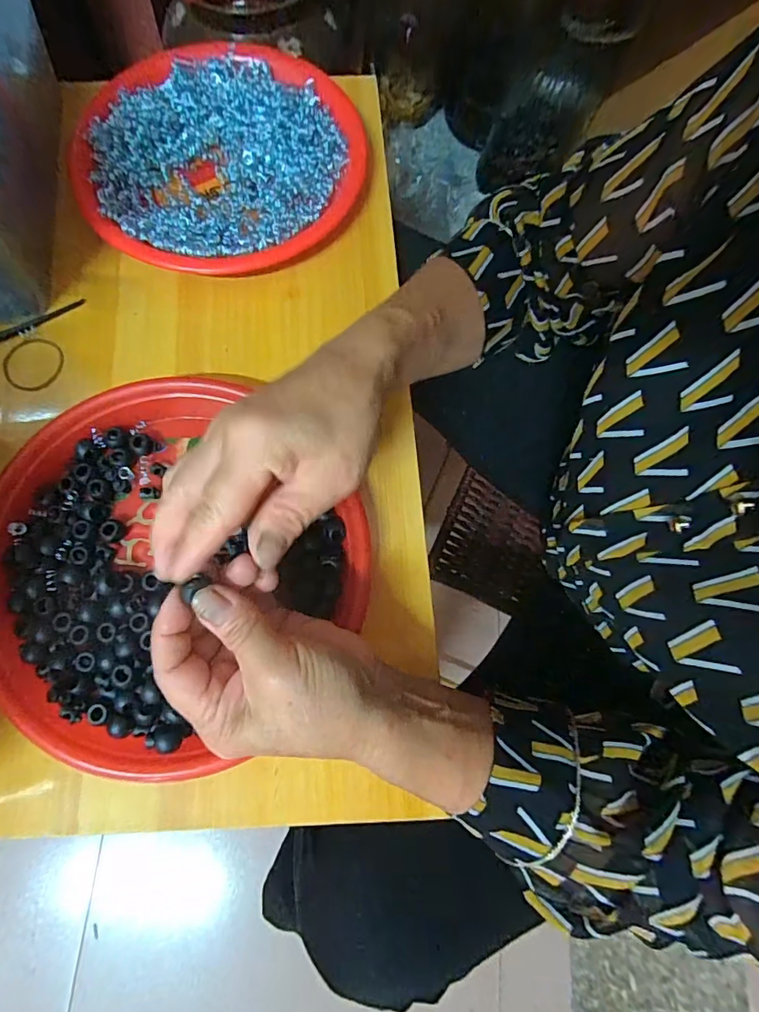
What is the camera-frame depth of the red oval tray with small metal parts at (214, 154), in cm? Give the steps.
Opposite edges: (68, 159), (368, 159)
Physical size across the view ≈ 23.8 cm
Apparent size = 368 - 68 = 300 px
Focal length ≈ 460 px
Depth = focal length * physical size / apparent size = 460 * 23.8 / 300 = 36.5 cm
